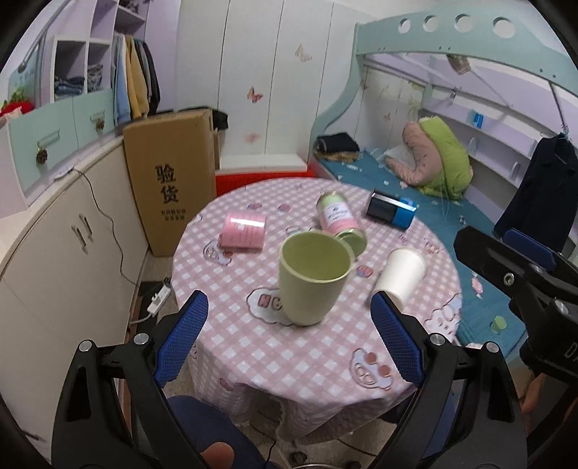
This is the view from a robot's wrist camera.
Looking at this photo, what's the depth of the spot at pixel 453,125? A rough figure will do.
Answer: around 1407 mm
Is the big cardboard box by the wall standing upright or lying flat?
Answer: The cardboard box is standing upright.
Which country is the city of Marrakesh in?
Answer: Marrakesh is in Morocco.
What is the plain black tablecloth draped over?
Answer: A table, but the cloth is pale with butterflies.
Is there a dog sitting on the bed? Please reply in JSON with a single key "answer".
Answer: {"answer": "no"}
